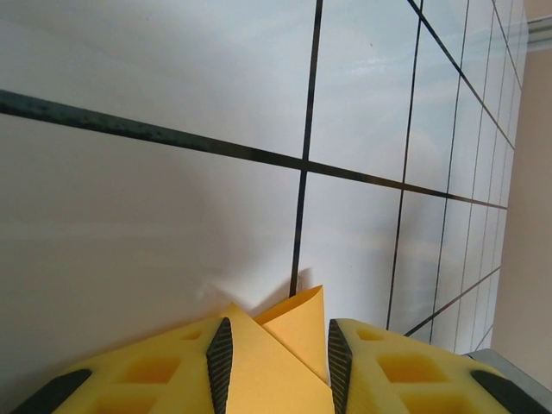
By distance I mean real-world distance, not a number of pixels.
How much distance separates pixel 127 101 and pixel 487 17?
383mm

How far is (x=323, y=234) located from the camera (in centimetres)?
14.0

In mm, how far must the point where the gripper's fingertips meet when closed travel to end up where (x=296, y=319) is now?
29

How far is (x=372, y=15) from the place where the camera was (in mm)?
152

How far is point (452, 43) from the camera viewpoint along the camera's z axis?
0.813ft

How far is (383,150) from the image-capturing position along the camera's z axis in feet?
0.577

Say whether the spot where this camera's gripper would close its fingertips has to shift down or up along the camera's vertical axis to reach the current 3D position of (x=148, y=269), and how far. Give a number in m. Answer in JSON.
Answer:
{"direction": "up", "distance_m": 0.020}

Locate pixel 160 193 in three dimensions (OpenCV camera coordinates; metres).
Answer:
(-0.027, -0.004, 0.082)

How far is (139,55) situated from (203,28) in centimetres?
2.1

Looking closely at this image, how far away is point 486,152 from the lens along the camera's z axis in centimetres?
39.1

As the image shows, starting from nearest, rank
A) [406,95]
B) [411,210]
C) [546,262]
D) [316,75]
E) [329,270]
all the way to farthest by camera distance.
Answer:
[316,75] → [329,270] → [406,95] → [411,210] → [546,262]

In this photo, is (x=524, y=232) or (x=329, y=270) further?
(x=524, y=232)

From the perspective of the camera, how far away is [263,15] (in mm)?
102

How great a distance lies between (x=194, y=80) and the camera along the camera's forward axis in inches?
3.40

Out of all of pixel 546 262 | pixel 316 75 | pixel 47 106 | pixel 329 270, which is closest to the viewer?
pixel 47 106

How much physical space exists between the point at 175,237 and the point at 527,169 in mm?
717

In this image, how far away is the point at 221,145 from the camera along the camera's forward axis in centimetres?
9.5

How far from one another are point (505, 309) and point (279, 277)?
683mm

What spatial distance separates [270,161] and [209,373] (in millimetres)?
65

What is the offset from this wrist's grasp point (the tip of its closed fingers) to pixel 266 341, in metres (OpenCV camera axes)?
(-0.004, 0.010, 0.018)

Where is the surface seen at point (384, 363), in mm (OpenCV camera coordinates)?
(23, 32, 70)

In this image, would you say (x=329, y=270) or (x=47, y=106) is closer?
(x=47, y=106)

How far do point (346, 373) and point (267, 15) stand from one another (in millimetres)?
102

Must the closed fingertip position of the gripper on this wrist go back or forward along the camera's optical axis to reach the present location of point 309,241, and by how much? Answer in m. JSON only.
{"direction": "forward", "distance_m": 0.039}

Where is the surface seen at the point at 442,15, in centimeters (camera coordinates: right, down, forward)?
(11.2, -12.9, 22.5)

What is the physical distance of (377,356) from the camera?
0.070m
